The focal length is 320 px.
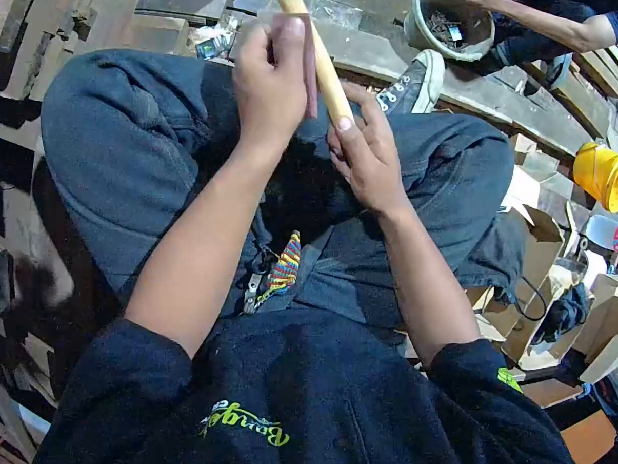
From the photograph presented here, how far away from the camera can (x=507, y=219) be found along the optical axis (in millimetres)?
504

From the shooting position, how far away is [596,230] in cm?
67.8

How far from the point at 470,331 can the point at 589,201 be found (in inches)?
53.31

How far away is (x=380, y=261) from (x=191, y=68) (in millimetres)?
329

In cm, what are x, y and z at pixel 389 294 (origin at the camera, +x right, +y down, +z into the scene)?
(10.7, 8.4, 40.6)

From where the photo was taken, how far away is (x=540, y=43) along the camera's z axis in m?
0.76

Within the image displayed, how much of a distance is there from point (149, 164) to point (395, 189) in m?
0.24

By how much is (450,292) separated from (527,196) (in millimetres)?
438

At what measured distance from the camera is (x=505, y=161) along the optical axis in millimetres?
335

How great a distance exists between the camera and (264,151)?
0.864 feet

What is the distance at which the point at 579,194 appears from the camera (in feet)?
3.29

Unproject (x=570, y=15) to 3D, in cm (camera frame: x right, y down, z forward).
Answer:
(89.2, -70.4, 58.2)

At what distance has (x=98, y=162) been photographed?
0.24 meters

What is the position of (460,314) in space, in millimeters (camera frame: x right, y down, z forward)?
(184, 103, 346)

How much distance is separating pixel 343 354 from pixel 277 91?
26.7 centimetres

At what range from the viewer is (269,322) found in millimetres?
356

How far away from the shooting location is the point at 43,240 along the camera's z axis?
0.51 metres
